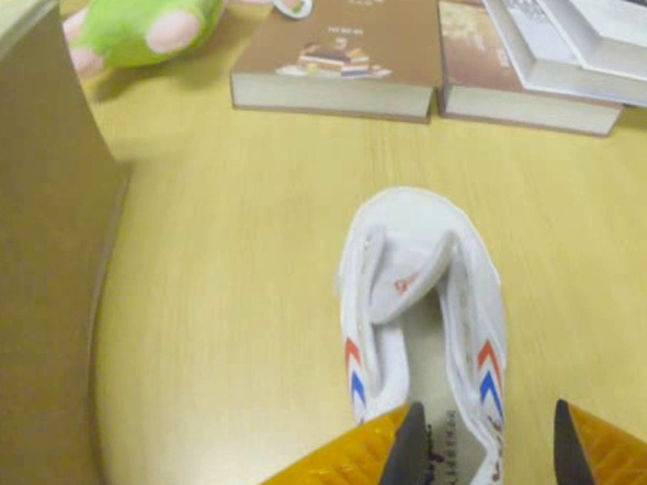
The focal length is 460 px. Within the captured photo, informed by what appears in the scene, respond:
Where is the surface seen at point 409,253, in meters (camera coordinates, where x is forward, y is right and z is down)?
(0.249, 0.046, 0.007)

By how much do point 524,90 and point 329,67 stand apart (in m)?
0.166

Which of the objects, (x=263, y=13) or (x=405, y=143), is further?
(x=263, y=13)

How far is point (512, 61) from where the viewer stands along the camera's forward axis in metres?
0.370

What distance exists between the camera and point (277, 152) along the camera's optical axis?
0.350 metres

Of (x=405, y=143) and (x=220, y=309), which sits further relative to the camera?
(x=405, y=143)

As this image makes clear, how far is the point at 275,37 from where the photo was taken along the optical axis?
15.10 inches

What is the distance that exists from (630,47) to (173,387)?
1.428 feet

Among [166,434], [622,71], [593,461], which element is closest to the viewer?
[593,461]

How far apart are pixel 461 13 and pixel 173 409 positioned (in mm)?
488

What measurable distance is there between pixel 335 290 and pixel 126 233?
15.4 cm

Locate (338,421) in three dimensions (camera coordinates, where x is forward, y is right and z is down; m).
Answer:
(0.234, 0.001, 0.108)

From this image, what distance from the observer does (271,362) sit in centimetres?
25.6

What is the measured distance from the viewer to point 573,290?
27.6cm

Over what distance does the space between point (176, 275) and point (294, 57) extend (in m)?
0.218

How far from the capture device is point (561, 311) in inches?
10.53

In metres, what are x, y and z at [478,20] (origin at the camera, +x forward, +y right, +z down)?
(0.426, 0.145, -0.275)

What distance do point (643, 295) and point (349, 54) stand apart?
1.062 ft

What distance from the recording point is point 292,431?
0.232 m

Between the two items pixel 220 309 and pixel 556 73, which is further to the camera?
pixel 556 73

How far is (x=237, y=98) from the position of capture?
37.0cm

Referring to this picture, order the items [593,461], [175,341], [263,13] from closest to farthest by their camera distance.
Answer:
1. [593,461]
2. [175,341]
3. [263,13]

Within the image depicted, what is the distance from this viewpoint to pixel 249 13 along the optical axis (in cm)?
48.2
